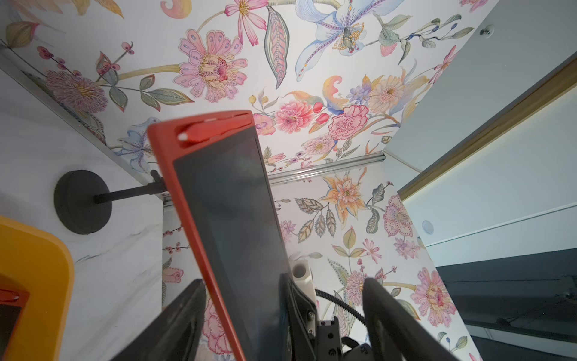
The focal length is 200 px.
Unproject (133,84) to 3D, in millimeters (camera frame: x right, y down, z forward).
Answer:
(-297, -168, 395)

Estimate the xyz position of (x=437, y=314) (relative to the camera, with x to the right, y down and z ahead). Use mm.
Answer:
(522, 446, 696)

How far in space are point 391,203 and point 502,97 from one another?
121.4 cm

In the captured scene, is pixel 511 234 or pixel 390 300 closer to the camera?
pixel 390 300

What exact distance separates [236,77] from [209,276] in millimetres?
436

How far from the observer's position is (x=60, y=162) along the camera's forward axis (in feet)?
1.131

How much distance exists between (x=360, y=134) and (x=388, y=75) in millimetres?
244

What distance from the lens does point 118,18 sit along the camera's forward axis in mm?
309

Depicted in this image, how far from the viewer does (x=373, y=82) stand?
566 mm

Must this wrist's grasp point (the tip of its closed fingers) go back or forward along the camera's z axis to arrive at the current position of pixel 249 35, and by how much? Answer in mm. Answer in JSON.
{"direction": "forward", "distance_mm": 283}

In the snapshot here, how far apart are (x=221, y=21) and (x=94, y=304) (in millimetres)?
521

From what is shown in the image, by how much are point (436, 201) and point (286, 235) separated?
6.208 feet

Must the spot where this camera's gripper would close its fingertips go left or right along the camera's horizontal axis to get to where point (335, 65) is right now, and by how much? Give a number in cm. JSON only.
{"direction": "right", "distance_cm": 12.0}

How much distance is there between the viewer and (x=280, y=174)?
86.1 centimetres

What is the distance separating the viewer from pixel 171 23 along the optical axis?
332 millimetres

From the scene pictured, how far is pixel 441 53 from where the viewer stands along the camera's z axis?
541mm

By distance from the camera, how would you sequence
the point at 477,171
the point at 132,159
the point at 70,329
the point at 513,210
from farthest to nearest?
1. the point at 477,171
2. the point at 513,210
3. the point at 132,159
4. the point at 70,329

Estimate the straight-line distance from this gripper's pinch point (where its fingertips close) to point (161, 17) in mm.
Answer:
416

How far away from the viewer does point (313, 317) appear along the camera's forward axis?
0.235 m

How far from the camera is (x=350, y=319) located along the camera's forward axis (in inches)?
26.47

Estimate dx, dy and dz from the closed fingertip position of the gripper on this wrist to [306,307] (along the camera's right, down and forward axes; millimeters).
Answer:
(24, 90, 137)

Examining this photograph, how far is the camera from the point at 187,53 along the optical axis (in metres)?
0.375

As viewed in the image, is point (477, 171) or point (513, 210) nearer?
point (513, 210)

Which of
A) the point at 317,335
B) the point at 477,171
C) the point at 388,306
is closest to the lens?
the point at 388,306

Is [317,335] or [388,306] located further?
[317,335]

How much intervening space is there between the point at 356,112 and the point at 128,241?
72.0cm

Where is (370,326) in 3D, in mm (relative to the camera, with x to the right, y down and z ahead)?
(37, 61, 88)
